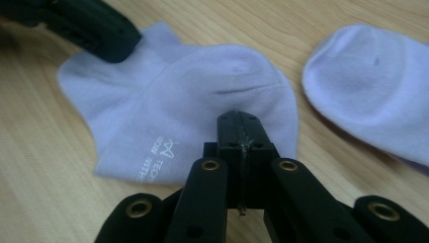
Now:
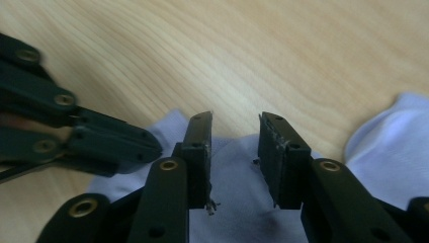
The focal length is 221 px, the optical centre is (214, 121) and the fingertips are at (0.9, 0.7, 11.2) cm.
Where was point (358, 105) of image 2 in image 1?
[317, 35]
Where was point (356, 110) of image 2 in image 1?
[315, 38]
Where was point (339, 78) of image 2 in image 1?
[301, 16]
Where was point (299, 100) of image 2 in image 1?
[268, 29]
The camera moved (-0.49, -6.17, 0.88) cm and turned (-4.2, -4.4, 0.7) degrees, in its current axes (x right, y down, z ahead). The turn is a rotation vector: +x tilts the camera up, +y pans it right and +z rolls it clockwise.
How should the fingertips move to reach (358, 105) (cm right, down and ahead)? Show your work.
In image 1: (317, 35)
Lens distortion: small
Corrected for the turn = (317, 35) rotated by (4.2, 4.4, -0.7) degrees = (341, 10)
Disparity in y = 10 - 105 = -95 px
Pixels from centre = 10 - 121 = -111 px
Depth = (focal length × move down - pixels from centre × move ahead) / disparity = (221 × (-6.17) - (-111) × 0.88) / (-95) = (-1363.57 - (-97.68)) / (-95) = -1265.89 / (-95) = 13.3 cm
Right of the camera = (x - centre x) × depth / focal length = (358 - 214) × 13.3 / 221 = 8.7 cm
Down from the camera = (y - centre y) × depth / focal length = (105 - 121) × 13.3 / 221 = -1.0 cm
From the fingertips = (right, down, depth) - fingertips = (8.7, -1.0, 13.3) - (0.9, 0.7, 11.2) = (7.8, -1.7, 2.1) cm
Between the fingers? no
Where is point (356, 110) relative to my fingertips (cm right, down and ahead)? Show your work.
In image 1: (315, 38)
Lens distortion: small
Corrected for the turn = (315, 38) rotated by (4.2, 4.4, -0.7) degrees = (339, 14)
Disparity in y = 14 - 110 = -96 px
Pixels from centre = 14 - 121 = -107 px
Depth = (focal length × move down - pixels from centre × move ahead) / disparity = (221 × (-6.17) - (-107) × 0.88) / (-96) = (-1363.57 - (-94.16)) / (-96) = -1269.41 / (-96) = 13.2 cm
Right of the camera = (x - centre x) × depth / focal length = (356 - 214) × 13.2 / 221 = 8.5 cm
Down from the camera = (y - centre y) × depth / focal length = (110 - 121) × 13.2 / 221 = -0.7 cm
From the fingertips = (right, down, depth) - fingertips = (8.5, -0.7, 13.2) - (0.9, 0.7, 11.2) = (7.6, -1.4, 2.0) cm
Between the fingers? no
